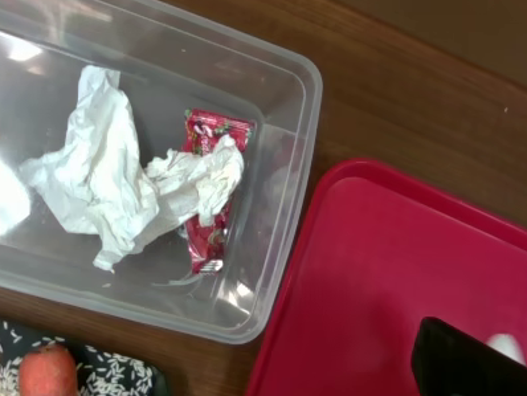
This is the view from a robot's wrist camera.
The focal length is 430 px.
1. Relative to my gripper, is the white tissue at [111, 200] on the left or the right?
Left, I think.
2. aligned with the red wrapper at [209, 126] within 1.5 centimeters?
nope
3. Would a 39 centimeters advance of the TCP along its approach vector fall short of the white tissue at [111, 200]?
nope
